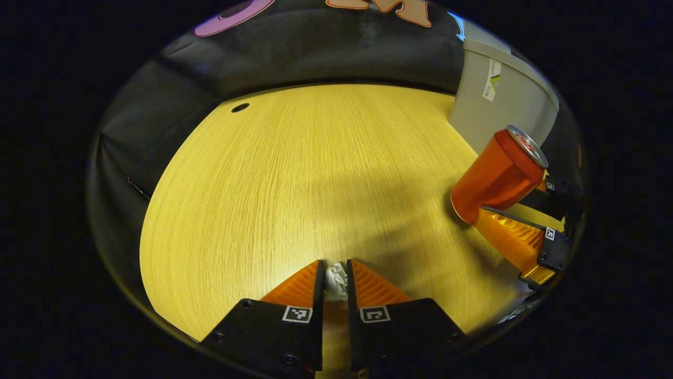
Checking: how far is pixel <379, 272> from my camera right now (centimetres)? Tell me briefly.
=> The camera's distance to pixel <379, 272> comes out to 13.5 cm.
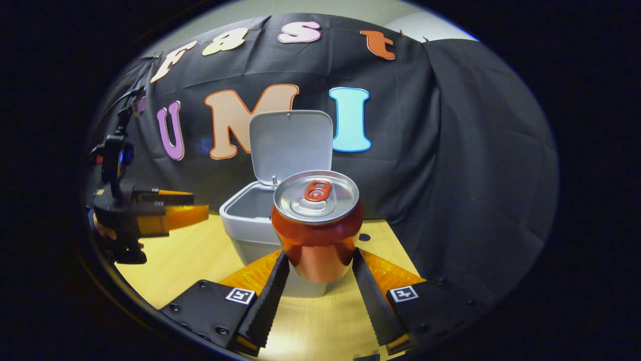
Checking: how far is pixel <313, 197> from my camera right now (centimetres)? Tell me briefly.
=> The camera's distance to pixel <313, 197> comes out to 9.5 cm.
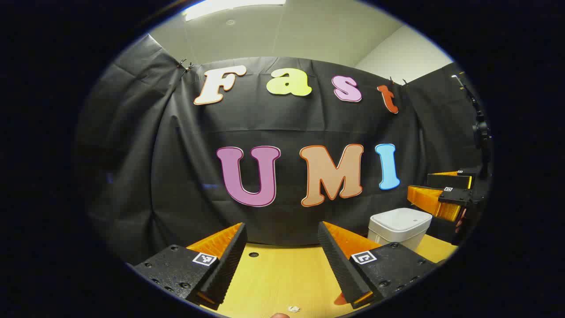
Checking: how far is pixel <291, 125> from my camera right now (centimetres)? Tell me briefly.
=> The camera's distance to pixel <291, 125> comes out to 61.0 cm.
